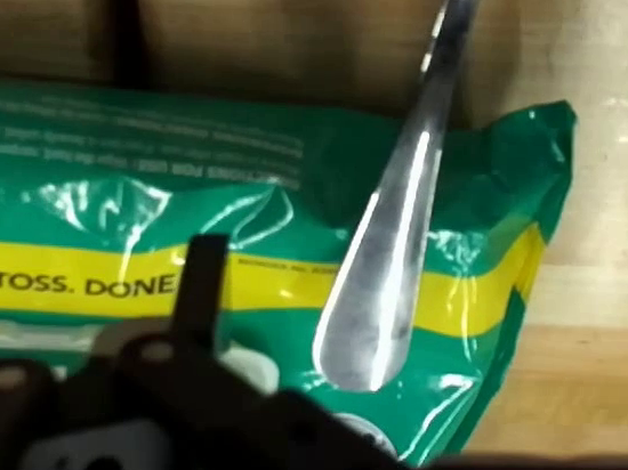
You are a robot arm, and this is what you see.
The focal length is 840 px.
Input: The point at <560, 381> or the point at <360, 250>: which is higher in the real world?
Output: The point at <360, 250>
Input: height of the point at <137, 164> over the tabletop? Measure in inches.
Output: About 1.5 inches
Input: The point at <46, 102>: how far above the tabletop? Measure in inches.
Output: About 1.0 inches
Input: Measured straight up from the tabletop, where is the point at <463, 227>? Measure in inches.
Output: About 1.7 inches
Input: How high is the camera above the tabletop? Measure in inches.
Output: About 6.8 inches
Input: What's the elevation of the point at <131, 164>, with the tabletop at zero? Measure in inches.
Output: About 1.5 inches
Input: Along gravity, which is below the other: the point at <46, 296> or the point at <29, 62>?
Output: The point at <29, 62>
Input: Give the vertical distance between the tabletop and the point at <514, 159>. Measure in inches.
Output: About 1.2 inches
